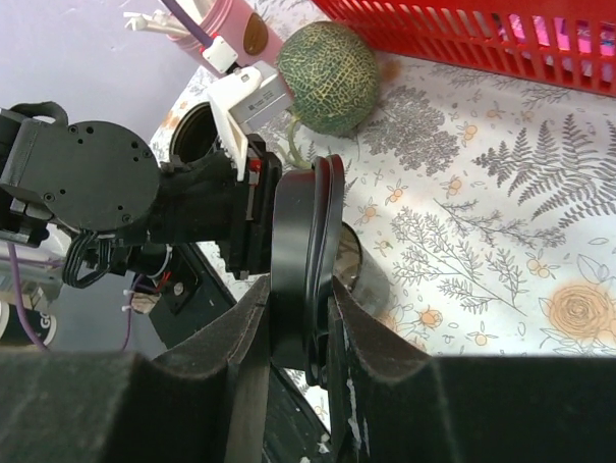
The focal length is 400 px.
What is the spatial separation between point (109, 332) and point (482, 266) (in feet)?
1.981

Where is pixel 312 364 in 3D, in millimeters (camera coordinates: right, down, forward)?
(1, 44, 132)

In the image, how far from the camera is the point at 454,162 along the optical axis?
1.330ft

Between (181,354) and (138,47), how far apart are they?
0.808 metres

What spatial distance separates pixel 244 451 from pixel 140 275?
2.021 feet

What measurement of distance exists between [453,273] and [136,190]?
0.286 m

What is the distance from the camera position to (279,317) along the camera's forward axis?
0.127 meters

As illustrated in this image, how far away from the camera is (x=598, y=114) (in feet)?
1.126

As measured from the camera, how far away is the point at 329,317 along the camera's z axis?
0.368 ft

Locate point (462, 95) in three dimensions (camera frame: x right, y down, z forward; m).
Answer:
(0.164, -0.144, 0.423)

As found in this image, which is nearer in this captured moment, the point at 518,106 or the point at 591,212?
the point at 591,212

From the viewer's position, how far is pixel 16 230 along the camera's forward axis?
0.801 feet

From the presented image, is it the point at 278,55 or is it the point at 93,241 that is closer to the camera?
the point at 93,241

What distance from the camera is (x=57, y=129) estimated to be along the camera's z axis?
19.3cm

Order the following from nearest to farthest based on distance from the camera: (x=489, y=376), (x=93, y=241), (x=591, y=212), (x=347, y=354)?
(x=489, y=376)
(x=347, y=354)
(x=93, y=241)
(x=591, y=212)

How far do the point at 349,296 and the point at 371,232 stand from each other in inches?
12.76

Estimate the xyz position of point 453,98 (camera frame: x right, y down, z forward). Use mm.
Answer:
(156, -142, 428)

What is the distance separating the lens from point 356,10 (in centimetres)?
41.7

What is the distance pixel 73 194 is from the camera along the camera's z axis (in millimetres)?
194

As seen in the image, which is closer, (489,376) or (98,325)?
(489,376)

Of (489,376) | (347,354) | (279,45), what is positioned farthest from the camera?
(279,45)

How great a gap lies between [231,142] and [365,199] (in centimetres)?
22.6

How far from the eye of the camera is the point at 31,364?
0.034 m
